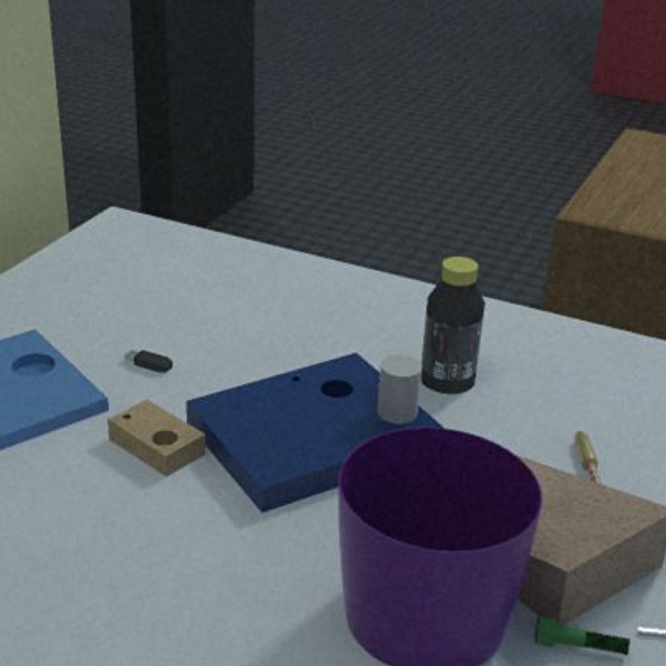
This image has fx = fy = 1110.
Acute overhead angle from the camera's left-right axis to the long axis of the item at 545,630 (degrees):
11°
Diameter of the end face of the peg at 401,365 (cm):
3.4 centimeters
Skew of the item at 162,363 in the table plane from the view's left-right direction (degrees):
24°
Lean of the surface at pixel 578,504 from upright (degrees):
74°
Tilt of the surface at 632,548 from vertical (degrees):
0°
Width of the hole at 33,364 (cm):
4.1 centimeters
